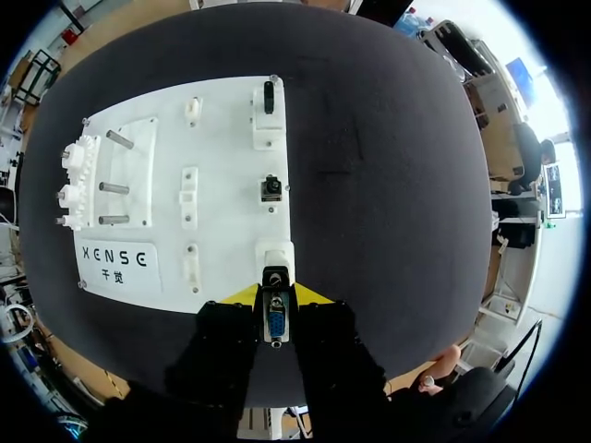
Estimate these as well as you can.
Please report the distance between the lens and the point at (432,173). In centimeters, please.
It's about 21.3 cm away.

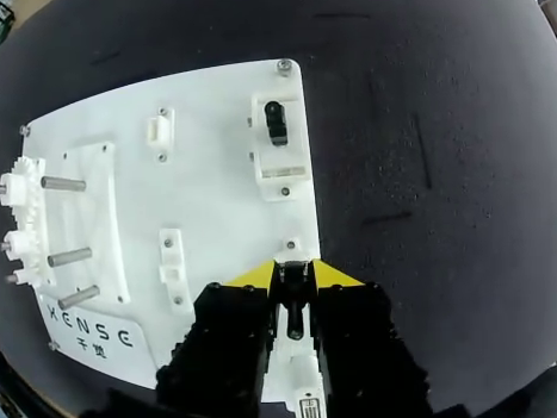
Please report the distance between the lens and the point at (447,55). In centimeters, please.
It's about 15.0 cm away.

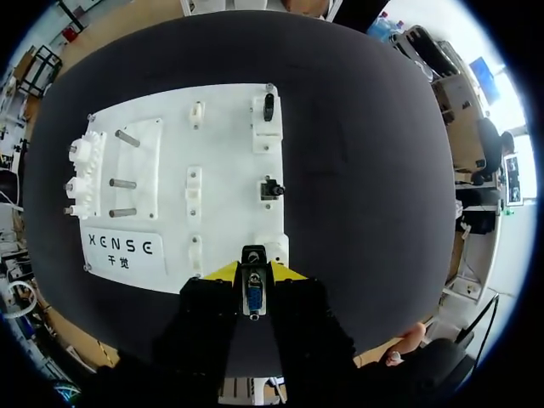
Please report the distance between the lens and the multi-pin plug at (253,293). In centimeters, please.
It's about 9.1 cm away.

